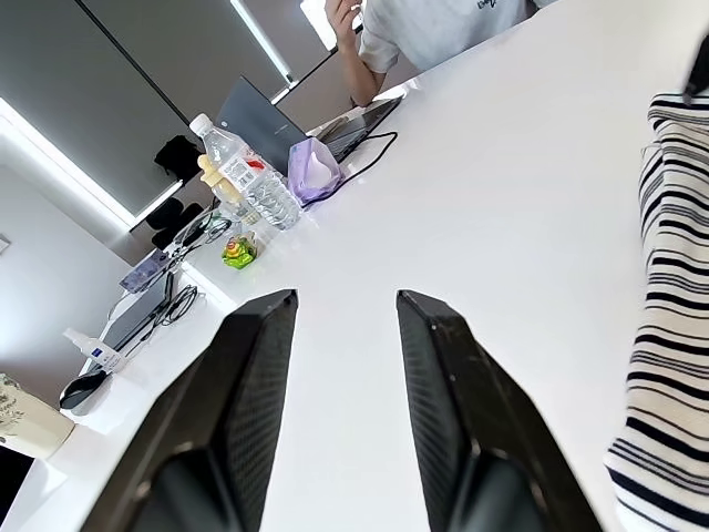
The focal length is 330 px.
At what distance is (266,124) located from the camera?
2.394 ft

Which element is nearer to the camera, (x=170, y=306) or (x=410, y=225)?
(x=410, y=225)

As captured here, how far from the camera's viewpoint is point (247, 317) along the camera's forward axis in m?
0.075

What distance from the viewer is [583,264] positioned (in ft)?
0.650

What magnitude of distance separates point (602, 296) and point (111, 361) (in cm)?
75.9

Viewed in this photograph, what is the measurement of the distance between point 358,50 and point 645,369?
928 mm

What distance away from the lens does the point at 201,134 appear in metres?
0.535

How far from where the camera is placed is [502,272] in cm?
23.3

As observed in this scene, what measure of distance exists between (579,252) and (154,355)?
64.0 centimetres

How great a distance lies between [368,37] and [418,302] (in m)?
0.954

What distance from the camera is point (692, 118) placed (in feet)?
0.712

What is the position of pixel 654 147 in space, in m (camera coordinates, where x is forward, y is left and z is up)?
(0.221, -0.197, 0.090)

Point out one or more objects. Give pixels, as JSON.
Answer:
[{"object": "water bottle", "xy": [246, 171]}, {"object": "laptop", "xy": [264, 124]}]

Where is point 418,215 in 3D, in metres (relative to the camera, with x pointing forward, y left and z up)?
(0.371, -0.068, 0.076)

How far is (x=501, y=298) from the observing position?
0.711 ft

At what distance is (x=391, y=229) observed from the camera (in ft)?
1.266

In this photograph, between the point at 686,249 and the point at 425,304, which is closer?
the point at 425,304

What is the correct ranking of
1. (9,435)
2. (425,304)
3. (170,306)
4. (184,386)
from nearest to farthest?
(184,386) < (425,304) < (9,435) < (170,306)
